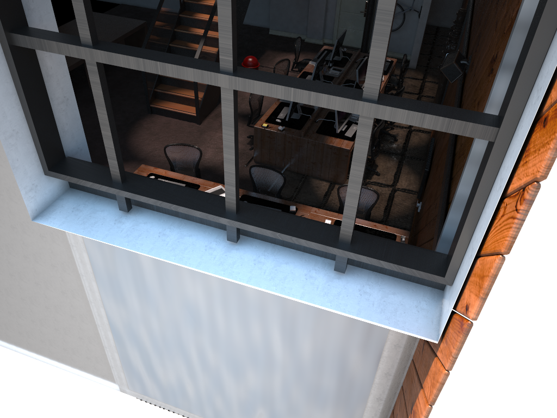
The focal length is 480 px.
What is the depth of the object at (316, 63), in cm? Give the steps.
Endpoints: (307, 64), (324, 60)
Actual size ≈ 38.4 cm
Size in the image = sqrt((324 - 307)^2 + (64 - 60)^2) = 17 px
Distance = focal length * actual size / size in the image = 480 * 38.4 / 17 = 1084.2 cm
